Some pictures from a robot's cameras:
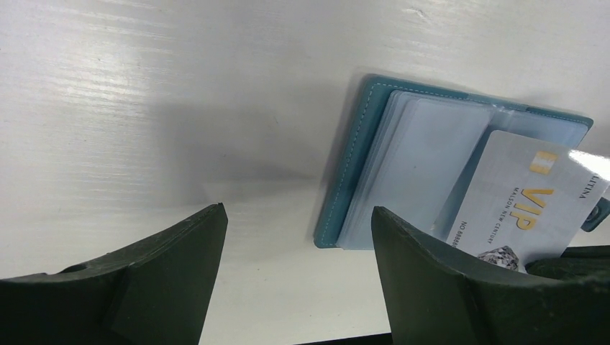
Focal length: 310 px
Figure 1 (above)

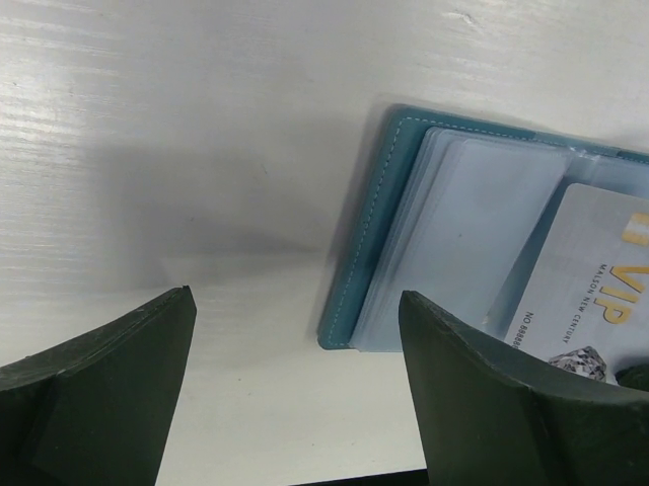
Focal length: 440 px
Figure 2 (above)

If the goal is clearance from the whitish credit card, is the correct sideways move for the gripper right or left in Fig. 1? left
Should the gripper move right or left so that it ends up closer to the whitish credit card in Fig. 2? right
